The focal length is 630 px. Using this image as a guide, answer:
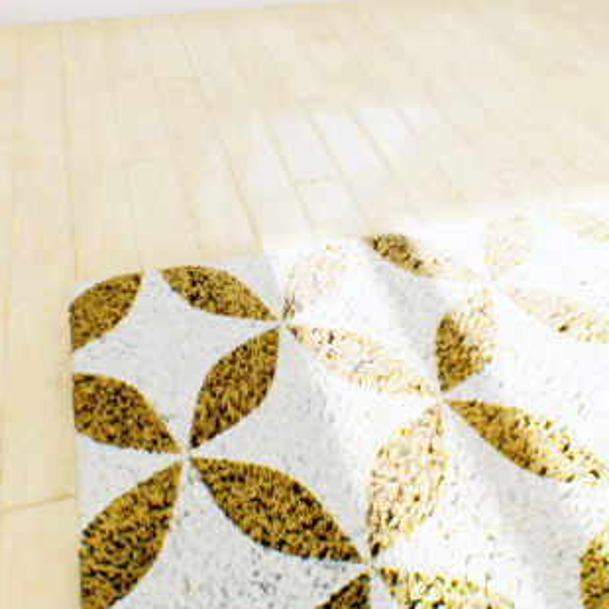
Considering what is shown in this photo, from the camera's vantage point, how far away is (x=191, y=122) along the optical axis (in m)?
2.18

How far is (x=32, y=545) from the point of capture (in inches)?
47.9

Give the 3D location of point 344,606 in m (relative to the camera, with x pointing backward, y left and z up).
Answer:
(-1.17, -0.06, -0.50)

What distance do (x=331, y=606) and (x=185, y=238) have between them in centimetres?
101

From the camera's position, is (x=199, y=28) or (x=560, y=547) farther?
(x=199, y=28)

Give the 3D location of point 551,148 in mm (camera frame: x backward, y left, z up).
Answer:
(-2243, -871, 567)

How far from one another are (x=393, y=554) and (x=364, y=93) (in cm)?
173

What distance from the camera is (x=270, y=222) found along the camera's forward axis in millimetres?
1860

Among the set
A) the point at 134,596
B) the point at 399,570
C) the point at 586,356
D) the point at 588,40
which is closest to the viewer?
the point at 134,596

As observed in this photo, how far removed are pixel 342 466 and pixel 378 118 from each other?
4.58ft

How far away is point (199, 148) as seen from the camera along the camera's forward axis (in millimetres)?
2081

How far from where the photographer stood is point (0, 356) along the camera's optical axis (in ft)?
4.83

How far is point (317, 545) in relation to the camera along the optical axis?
4.07 feet

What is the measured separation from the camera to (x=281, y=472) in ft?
4.36

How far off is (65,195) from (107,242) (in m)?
0.26

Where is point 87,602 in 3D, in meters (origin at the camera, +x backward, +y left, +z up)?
(-1.16, 0.39, -0.51)

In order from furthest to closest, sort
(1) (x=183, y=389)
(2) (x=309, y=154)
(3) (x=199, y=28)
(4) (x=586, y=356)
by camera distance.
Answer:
(3) (x=199, y=28) > (2) (x=309, y=154) > (4) (x=586, y=356) > (1) (x=183, y=389)

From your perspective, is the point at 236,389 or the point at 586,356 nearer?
the point at 236,389

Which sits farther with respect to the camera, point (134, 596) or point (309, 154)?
point (309, 154)

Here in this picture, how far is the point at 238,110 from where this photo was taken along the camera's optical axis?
7.39 ft

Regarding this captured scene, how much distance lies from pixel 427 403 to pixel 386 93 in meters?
1.43

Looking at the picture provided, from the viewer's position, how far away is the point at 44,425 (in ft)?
4.50

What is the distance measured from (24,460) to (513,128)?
1.94 metres
